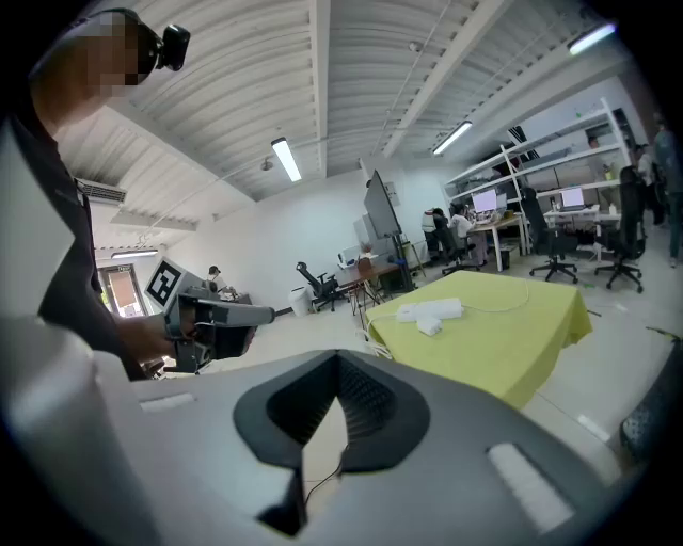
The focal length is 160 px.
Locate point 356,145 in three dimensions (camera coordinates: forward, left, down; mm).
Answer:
(2674, -325, -2436)

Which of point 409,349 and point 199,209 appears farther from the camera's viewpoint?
point 199,209

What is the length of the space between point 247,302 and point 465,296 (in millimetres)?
3910

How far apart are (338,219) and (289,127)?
6.657ft

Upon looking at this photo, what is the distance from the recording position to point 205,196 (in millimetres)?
2415

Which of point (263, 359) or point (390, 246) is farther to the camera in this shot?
point (390, 246)

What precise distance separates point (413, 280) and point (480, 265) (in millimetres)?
1274

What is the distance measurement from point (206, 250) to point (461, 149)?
22.052 ft

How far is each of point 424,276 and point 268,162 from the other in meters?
3.282

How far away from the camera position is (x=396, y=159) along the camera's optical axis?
325.2cm

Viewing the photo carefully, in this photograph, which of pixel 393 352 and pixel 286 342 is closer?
pixel 393 352

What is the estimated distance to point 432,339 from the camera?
1.284ft

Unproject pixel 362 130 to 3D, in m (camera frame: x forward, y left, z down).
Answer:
(2.252, -0.380, -2.414)

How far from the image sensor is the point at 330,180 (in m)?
3.382

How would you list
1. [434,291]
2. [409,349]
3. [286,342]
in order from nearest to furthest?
[409,349], [434,291], [286,342]

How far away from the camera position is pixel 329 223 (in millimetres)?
3445

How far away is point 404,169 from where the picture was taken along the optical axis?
331.0cm

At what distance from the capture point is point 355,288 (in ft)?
11.291

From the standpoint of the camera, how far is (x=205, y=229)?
3.214m

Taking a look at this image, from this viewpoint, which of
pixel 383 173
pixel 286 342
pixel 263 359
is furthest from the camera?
pixel 383 173

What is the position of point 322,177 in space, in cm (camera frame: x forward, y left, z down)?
(332.0, 39.4, -208.7)

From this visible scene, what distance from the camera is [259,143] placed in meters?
1.812

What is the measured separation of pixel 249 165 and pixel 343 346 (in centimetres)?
283.4
